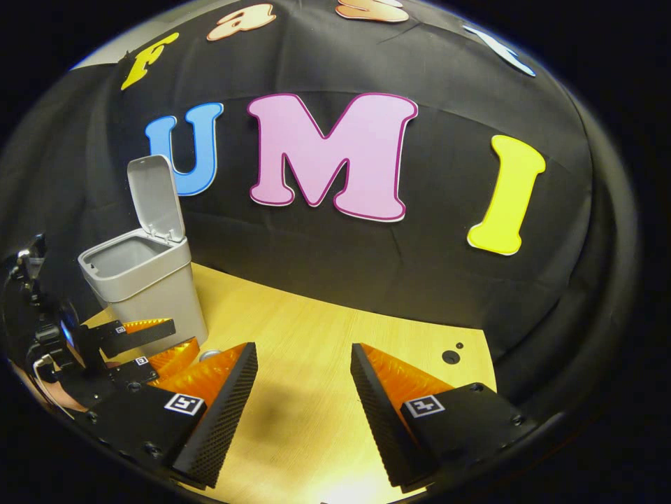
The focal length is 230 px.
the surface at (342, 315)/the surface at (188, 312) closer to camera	the surface at (188, 312)
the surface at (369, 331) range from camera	57.8 centimeters
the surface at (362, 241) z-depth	52.9 centimeters
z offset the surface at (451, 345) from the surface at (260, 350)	7.2 centimeters
